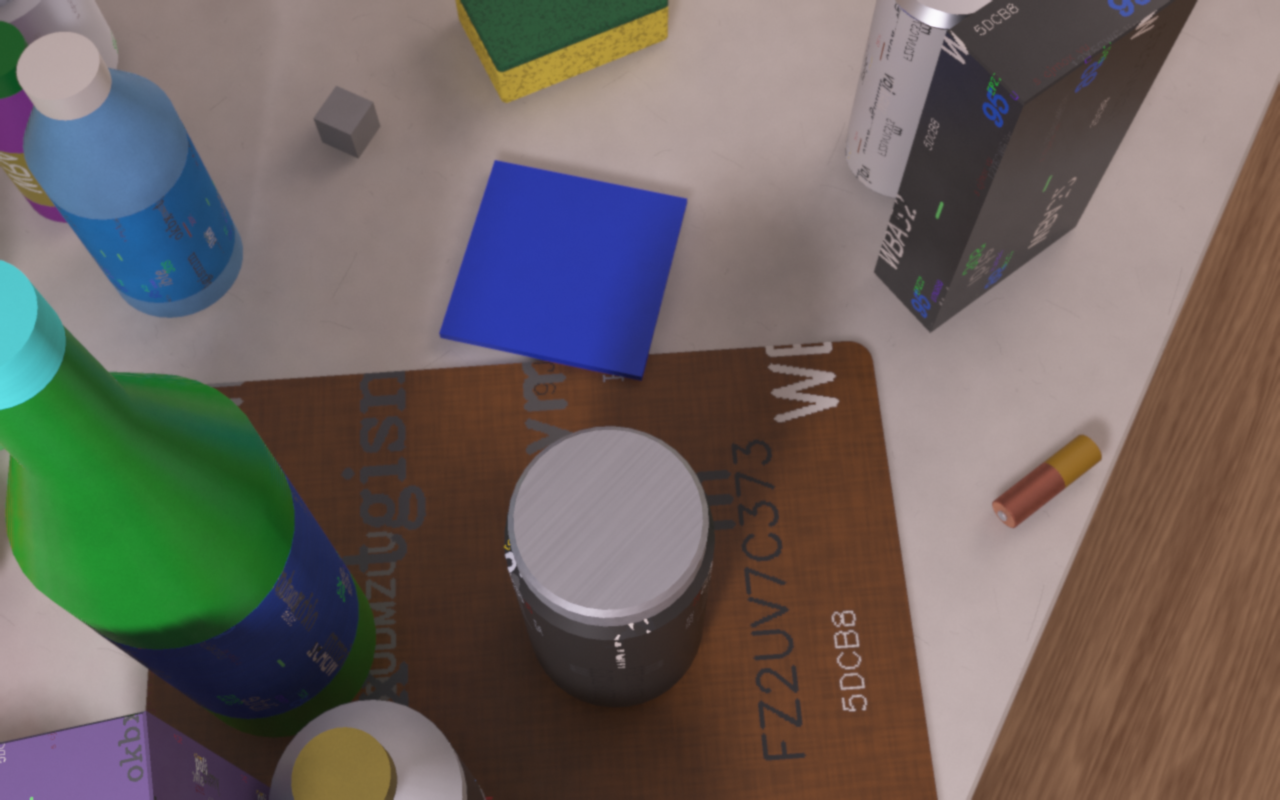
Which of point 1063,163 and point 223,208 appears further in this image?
point 223,208

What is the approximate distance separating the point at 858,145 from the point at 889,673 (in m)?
0.236

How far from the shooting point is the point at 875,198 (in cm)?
68.2

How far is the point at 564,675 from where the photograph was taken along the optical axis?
55.1 centimetres

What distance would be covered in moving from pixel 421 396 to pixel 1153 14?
1.089 ft

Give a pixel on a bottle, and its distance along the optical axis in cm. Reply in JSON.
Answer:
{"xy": [172, 530], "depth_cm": 39.7}

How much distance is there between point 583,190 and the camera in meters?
0.675

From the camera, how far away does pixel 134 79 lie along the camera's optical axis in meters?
0.571

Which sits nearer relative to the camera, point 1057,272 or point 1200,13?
point 1057,272

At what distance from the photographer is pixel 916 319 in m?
0.657

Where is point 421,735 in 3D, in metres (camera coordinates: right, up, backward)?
(-0.072, -0.110, -0.480)

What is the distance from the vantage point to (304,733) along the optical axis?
48.5 centimetres

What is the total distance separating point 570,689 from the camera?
0.571 meters

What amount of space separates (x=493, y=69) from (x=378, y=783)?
36.5 cm

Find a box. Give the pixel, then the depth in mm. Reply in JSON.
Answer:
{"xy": [1016, 140], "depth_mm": 516}

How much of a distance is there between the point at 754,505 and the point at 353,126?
0.835ft

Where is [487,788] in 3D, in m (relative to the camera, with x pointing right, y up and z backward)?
(-0.060, -0.153, -0.575)

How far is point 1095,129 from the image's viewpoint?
0.569 meters

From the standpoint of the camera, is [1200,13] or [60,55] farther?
[1200,13]
